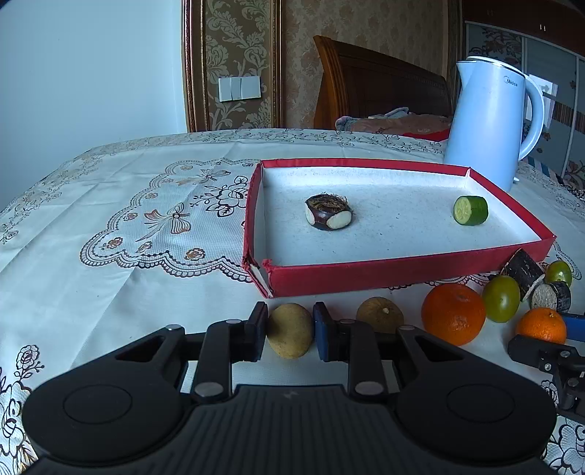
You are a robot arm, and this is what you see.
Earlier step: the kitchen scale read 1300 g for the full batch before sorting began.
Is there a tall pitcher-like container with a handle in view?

Yes, a tall pale one stands toward the back right.

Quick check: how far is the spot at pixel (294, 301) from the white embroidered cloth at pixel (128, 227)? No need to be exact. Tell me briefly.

0.21 metres or so.

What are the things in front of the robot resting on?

A table with a patterned white cloth

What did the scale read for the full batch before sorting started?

1300 g

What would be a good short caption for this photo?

Gripper facing small round items and a tray

